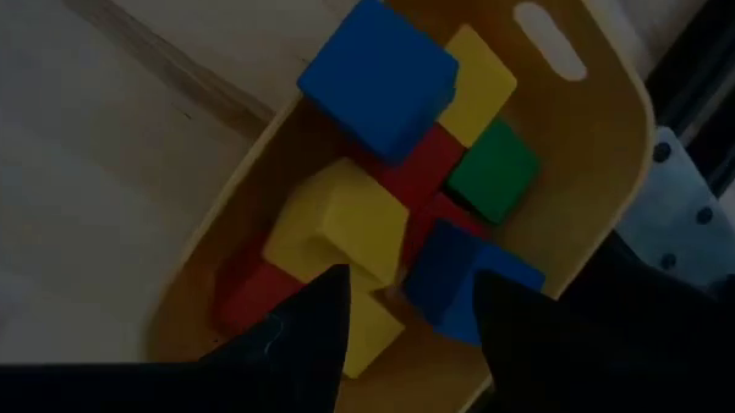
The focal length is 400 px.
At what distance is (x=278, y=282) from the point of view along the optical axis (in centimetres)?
12.9

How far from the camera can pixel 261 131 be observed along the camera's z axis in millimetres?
148

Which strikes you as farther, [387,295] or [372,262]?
[387,295]

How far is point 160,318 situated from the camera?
0.110 meters

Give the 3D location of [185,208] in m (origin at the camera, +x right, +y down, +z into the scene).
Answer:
(-0.067, 0.001, 0.148)

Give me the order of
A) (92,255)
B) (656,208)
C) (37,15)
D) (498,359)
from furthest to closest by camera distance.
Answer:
(656,208)
(92,255)
(37,15)
(498,359)

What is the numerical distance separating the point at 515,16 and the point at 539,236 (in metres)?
0.076

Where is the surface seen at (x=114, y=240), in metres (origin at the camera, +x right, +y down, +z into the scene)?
(-0.091, 0.012, 0.144)

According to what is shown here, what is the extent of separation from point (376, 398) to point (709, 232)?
195mm

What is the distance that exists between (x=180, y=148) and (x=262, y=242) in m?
0.045

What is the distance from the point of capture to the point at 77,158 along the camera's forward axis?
13.4 cm

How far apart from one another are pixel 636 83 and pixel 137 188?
0.167 meters

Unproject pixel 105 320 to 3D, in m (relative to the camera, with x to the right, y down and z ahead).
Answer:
(-0.099, 0.043, 0.151)

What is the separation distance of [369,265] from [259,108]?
7.1 cm

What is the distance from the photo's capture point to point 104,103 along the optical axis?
0.432 feet

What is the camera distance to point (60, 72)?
126 mm

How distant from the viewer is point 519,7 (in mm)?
116

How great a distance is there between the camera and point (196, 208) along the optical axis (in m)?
0.149

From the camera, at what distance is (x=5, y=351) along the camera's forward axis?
14.4cm

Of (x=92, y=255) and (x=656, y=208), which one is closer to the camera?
(x=92, y=255)

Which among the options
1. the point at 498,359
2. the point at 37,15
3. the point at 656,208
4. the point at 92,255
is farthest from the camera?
the point at 656,208

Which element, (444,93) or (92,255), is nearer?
(444,93)

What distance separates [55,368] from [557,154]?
0.510 feet
